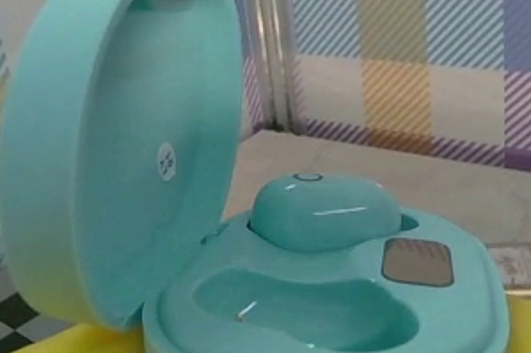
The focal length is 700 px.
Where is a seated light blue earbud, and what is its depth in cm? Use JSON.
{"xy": [308, 213], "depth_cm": 8.8}
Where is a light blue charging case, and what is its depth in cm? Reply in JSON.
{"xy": [327, 325], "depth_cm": 7.3}
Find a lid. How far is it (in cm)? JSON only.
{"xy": [118, 135], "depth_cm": 7.7}
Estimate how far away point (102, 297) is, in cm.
6.7
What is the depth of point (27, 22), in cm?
60.6
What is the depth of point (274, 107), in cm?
90.2
